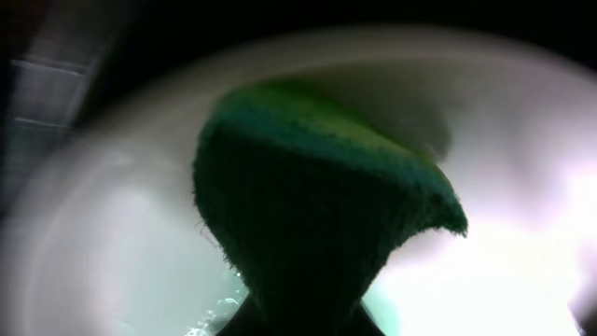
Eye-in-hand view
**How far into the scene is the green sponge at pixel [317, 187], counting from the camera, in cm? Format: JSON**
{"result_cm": 6.4}

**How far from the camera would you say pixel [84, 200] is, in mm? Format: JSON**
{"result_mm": 79}

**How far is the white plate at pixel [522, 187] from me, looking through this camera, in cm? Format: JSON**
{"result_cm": 8.6}

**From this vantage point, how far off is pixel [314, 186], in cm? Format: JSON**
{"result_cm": 6.3}

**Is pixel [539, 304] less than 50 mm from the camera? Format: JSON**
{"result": false}

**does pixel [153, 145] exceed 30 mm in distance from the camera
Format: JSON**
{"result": true}

